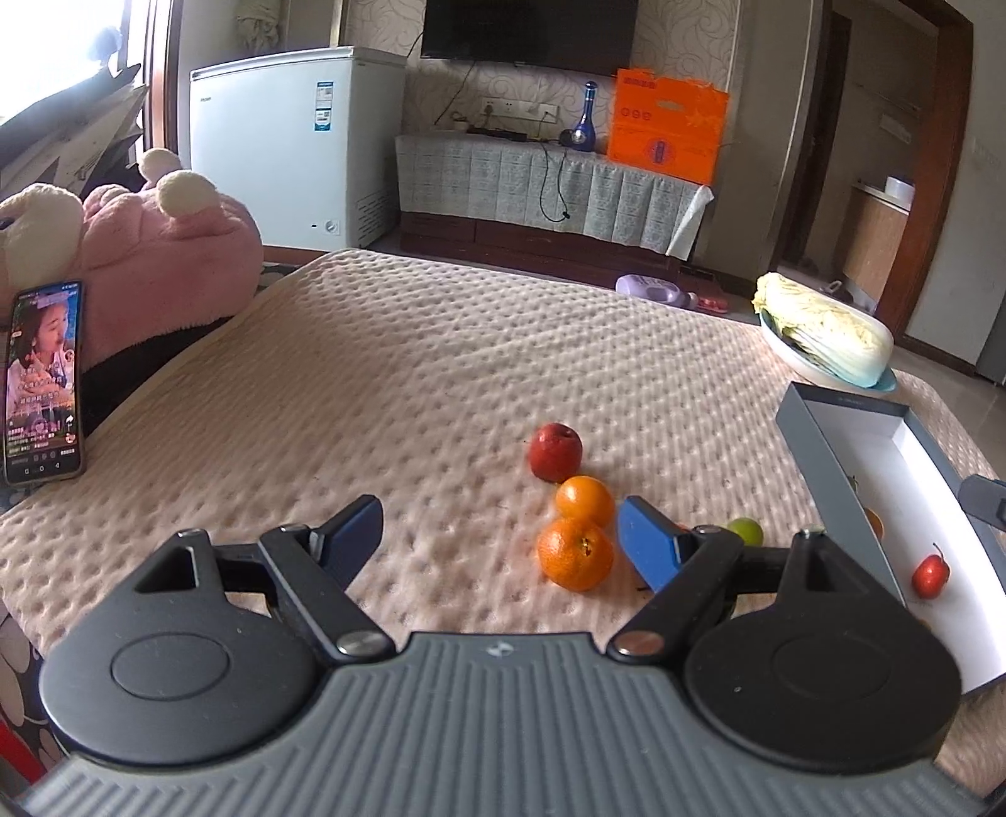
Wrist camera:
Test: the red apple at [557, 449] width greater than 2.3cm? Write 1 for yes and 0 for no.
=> 1
